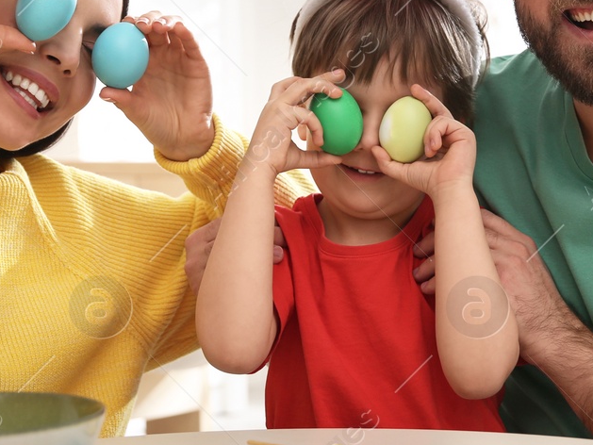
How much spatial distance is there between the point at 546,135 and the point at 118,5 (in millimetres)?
496

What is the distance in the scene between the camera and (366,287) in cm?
123

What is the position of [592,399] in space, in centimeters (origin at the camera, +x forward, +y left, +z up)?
(114, -28, -16)

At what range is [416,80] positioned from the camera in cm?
126

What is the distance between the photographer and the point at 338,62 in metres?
1.26

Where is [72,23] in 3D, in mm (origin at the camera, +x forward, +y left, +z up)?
(1188, 226, 201)

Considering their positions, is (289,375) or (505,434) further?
(289,375)

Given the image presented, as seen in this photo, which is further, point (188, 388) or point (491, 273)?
point (188, 388)

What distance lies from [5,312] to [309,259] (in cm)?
31

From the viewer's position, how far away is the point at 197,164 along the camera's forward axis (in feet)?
4.30

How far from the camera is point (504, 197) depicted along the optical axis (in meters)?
1.32

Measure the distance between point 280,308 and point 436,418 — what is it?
187 mm

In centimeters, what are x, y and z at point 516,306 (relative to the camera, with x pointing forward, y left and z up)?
(117, -21, -8)

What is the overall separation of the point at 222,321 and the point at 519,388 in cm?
36

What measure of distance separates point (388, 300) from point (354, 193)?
0.12 meters

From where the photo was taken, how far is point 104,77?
3.99 ft

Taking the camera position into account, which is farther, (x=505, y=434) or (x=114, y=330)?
(x=114, y=330)

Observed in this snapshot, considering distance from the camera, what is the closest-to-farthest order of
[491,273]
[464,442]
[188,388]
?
[464,442] → [491,273] → [188,388]

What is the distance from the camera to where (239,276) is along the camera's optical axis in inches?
44.5

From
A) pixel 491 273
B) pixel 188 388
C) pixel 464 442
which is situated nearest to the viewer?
pixel 464 442

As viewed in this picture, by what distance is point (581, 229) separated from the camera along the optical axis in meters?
1.24

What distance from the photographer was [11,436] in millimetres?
686

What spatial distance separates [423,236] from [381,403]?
18cm
